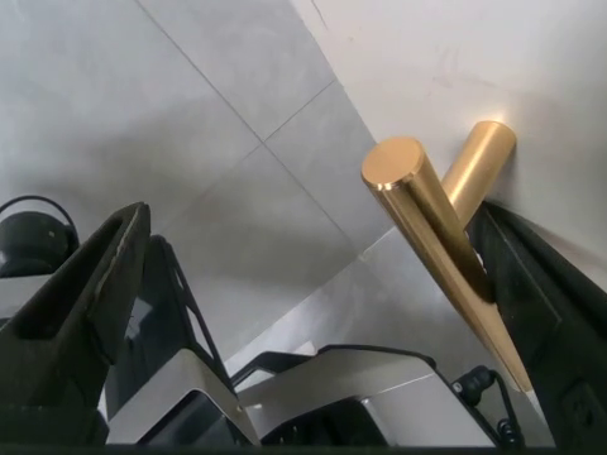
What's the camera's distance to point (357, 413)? 54.9 cm
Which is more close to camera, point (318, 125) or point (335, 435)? point (335, 435)
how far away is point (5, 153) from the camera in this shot 55.3 cm
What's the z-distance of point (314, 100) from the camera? 64.3 cm
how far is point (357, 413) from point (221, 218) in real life 38.9 cm
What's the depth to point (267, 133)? 65.2 cm
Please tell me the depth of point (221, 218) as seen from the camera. 73.6 cm
